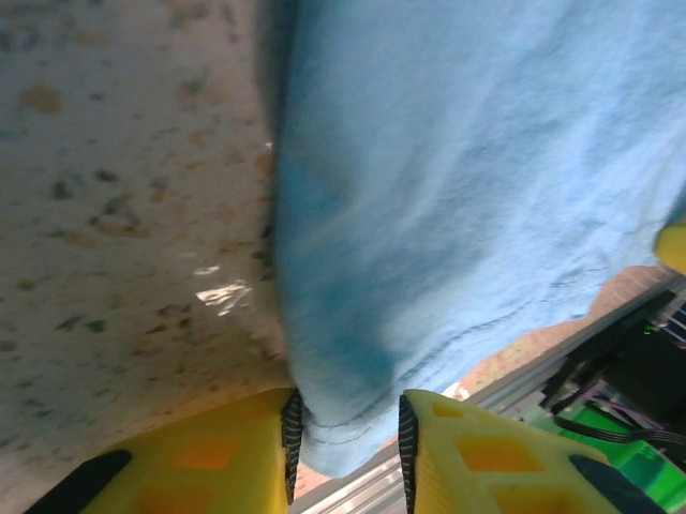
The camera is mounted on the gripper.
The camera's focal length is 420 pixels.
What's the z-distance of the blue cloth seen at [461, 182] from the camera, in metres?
Around 0.080 metres

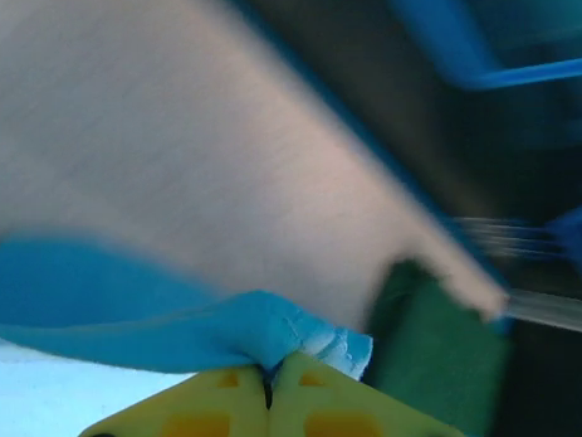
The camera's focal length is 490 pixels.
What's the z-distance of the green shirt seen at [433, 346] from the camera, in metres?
Around 0.658 metres

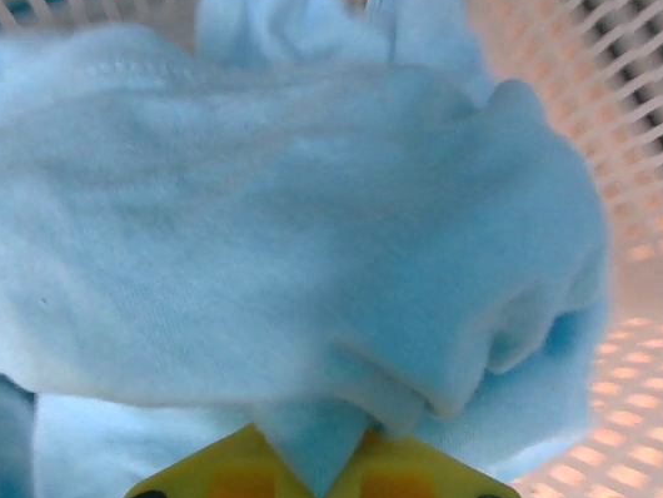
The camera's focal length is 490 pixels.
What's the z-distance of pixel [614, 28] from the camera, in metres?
Around 0.206 metres

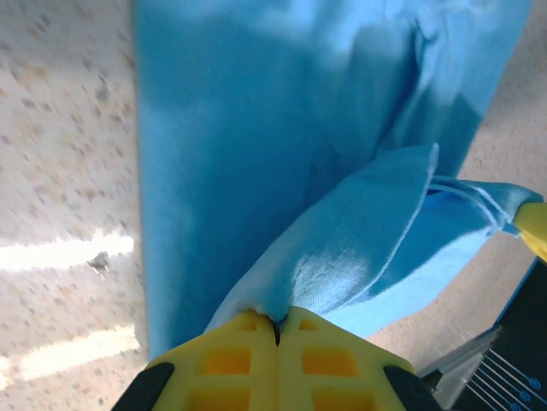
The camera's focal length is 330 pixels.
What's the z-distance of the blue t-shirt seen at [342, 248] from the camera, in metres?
Around 0.129 metres

